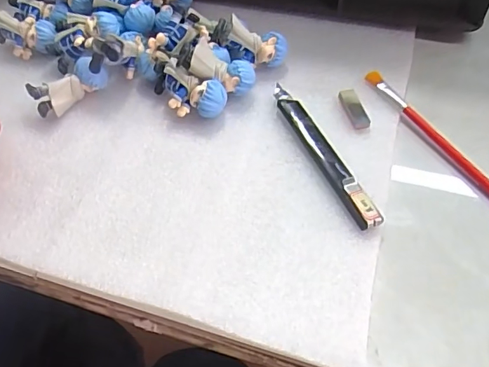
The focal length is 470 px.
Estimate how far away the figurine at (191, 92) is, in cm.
36.1
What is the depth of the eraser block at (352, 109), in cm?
35.8
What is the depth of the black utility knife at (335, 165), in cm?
33.3
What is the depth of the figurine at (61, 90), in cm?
37.5
